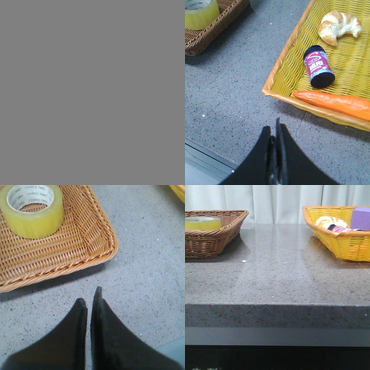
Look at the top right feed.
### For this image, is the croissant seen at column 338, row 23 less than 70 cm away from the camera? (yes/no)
Yes

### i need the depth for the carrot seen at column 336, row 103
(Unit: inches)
Approximately 13.0 in

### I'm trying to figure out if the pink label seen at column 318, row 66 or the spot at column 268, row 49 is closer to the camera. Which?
The pink label seen at column 318, row 66

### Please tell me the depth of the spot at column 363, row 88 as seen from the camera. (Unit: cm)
Approximately 38.7 cm

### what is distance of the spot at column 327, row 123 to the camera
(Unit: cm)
Approximately 35.2 cm

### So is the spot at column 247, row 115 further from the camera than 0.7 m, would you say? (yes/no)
No

